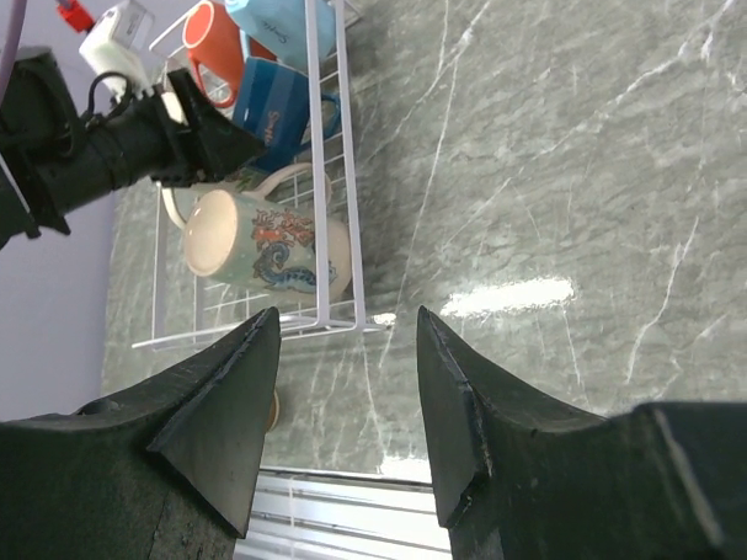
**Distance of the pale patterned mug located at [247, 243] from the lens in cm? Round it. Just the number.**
39

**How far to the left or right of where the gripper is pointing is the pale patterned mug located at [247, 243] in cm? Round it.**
left 9

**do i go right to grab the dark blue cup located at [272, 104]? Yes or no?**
No

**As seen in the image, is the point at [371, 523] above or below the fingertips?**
Below

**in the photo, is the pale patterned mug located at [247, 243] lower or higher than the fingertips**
Higher

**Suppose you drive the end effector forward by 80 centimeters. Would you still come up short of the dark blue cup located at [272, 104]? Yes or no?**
No

